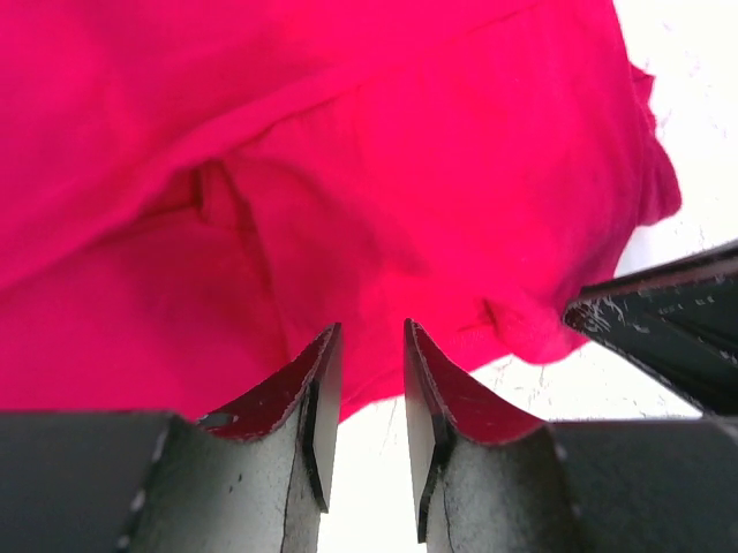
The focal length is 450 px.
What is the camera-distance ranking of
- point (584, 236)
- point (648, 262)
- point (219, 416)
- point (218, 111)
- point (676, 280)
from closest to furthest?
point (219, 416) < point (218, 111) < point (676, 280) < point (584, 236) < point (648, 262)

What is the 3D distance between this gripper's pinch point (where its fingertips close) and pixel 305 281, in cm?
3.0

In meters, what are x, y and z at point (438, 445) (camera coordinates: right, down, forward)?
(0.010, 0.026, 0.069)

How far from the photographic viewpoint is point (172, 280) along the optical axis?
0.142m

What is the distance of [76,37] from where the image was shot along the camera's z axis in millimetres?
125

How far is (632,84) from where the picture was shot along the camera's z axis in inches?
8.87

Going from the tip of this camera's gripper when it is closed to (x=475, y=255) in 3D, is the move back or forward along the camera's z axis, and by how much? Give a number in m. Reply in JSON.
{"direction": "forward", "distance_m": 0.032}

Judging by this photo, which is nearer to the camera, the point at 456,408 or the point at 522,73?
the point at 456,408

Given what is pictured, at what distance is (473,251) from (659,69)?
18.7 cm

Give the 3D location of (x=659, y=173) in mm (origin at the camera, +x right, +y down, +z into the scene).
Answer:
(147, -54, 233)

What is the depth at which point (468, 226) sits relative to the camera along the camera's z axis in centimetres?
18.4

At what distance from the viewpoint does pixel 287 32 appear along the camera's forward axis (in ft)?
0.491

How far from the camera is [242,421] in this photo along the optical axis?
7.2 centimetres

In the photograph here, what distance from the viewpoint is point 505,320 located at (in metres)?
0.194

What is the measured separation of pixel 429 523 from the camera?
83 mm

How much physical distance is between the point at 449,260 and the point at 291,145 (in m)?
0.072

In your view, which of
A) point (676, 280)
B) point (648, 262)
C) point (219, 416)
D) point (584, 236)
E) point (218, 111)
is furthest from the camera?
point (648, 262)

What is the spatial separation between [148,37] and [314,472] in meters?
0.130

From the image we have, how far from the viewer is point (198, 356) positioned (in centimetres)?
14.8

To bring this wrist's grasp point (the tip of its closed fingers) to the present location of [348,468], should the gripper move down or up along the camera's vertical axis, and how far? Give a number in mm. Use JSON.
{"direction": "down", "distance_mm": 60}

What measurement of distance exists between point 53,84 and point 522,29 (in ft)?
0.585

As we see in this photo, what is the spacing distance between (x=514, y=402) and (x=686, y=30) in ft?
0.812

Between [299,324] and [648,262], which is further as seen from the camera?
[648,262]

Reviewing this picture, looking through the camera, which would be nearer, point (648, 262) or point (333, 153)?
point (333, 153)

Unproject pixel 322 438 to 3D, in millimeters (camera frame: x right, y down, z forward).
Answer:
(-11, 34, 96)

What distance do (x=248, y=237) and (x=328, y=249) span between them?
0.027 meters

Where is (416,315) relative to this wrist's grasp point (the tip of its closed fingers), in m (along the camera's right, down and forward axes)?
(0.018, -0.004, 0.029)
